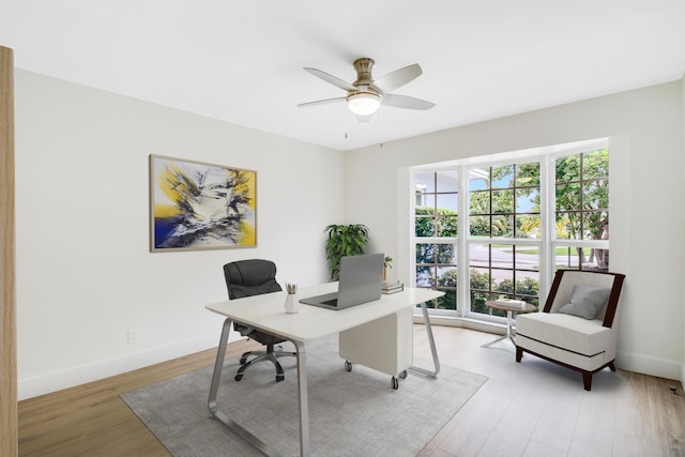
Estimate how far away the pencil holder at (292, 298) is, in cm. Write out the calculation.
Edges: (291, 282), (291, 313)
Real size ~ 20.0 cm
Size in pixels = 313 - 282 = 31 px
Focal length ~ 340 px
Distance from the camera = focal length * real size / size in pixels = 340 * 20.0 / 31 = 219.4 cm
